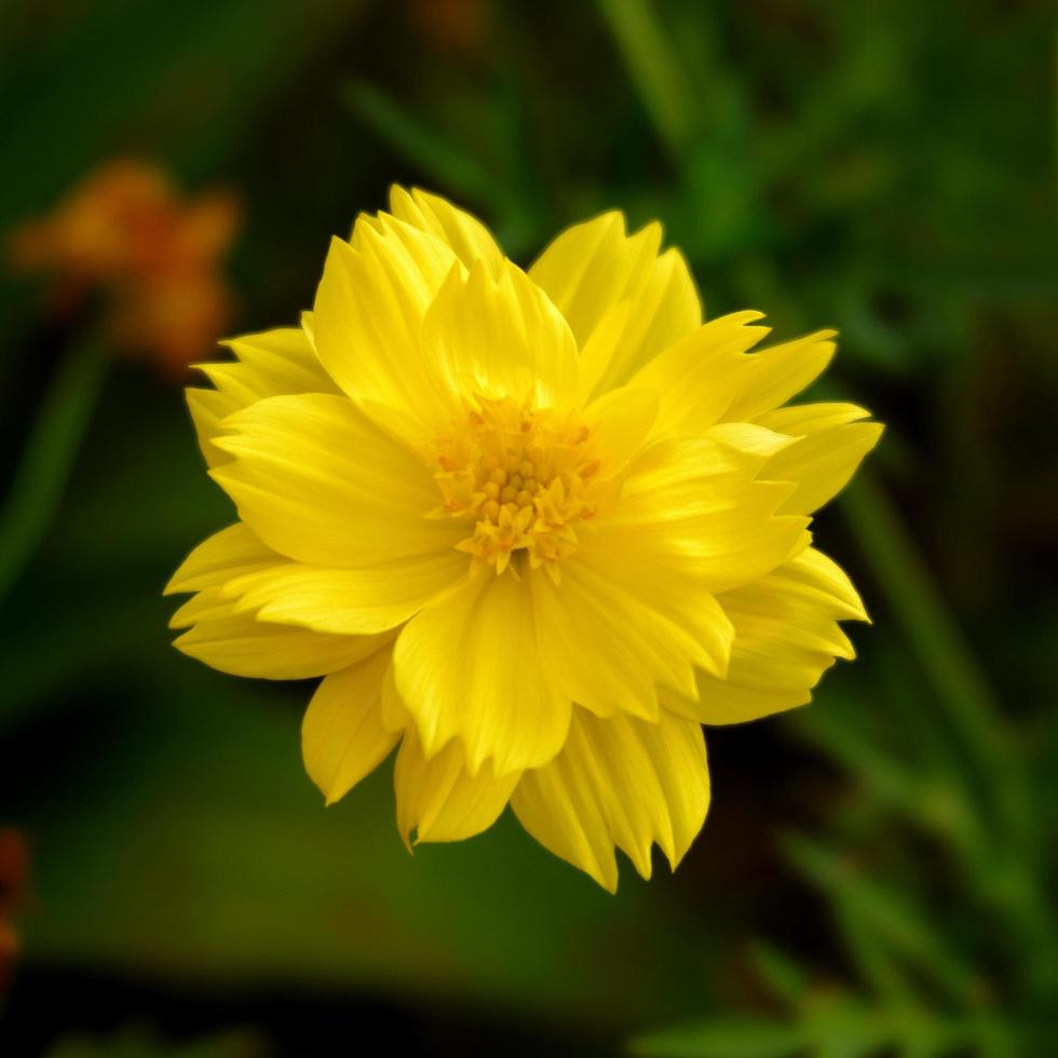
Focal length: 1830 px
The distance from the flower disc florets at (517, 482) to the yellow petal at (329, 484) is 1.6 cm.
The distance from the camera to the yellow petal at (329, 484) is 14.5 cm.
The estimated depth of the surface at (585, 660) from the camera is 14.3 cm.
